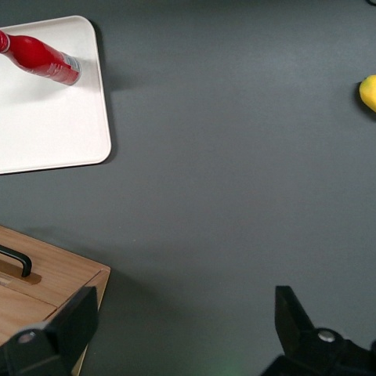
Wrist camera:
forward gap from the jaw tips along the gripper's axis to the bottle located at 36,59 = 30.5 centimeters
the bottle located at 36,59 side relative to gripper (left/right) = left
